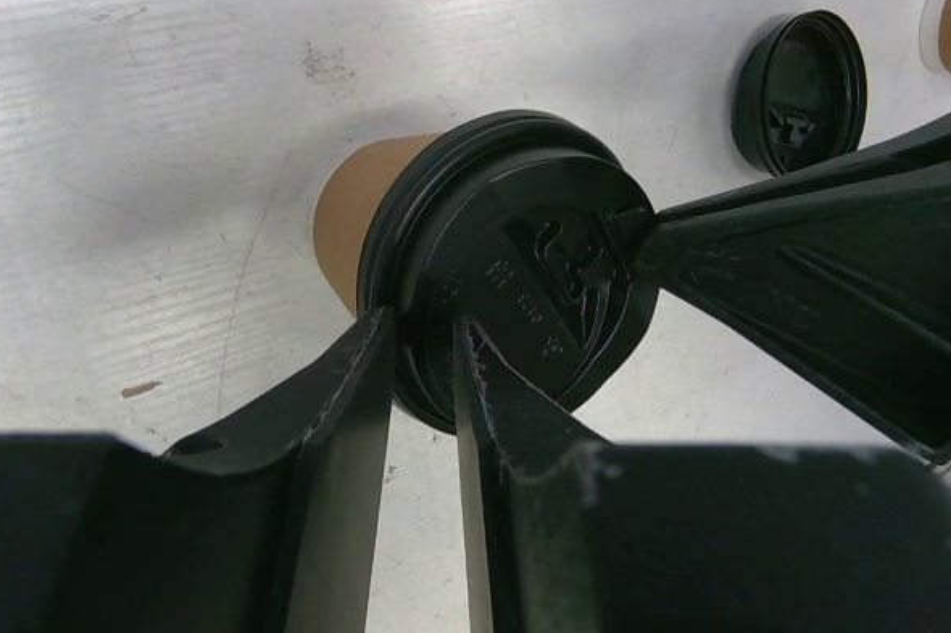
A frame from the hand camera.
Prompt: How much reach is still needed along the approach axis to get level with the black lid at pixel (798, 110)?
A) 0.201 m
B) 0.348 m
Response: A

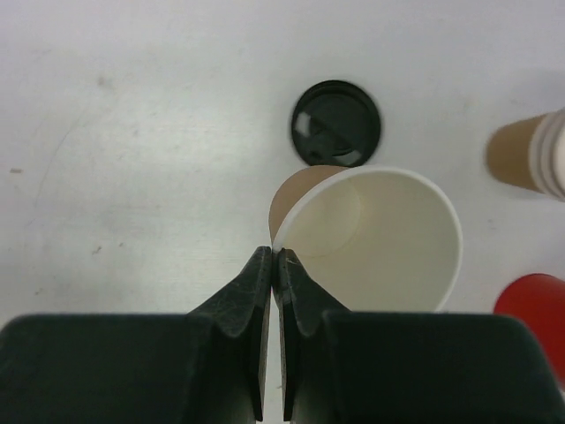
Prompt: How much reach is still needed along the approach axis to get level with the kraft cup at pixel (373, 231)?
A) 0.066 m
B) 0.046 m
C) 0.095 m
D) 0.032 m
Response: B

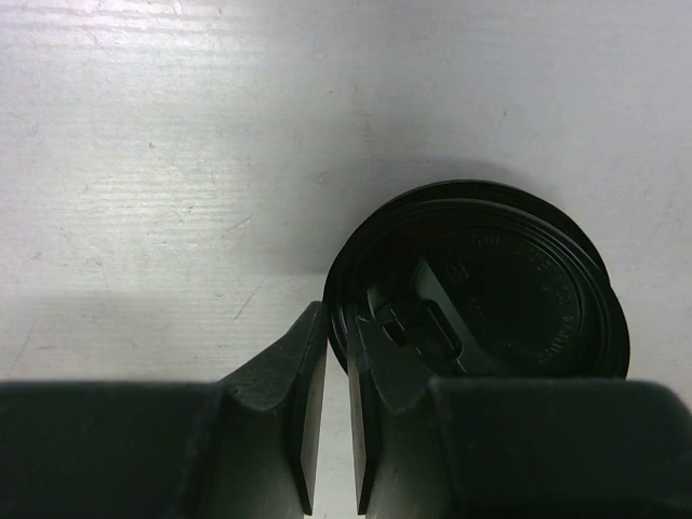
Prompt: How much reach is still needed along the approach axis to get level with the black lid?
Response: 0.011 m

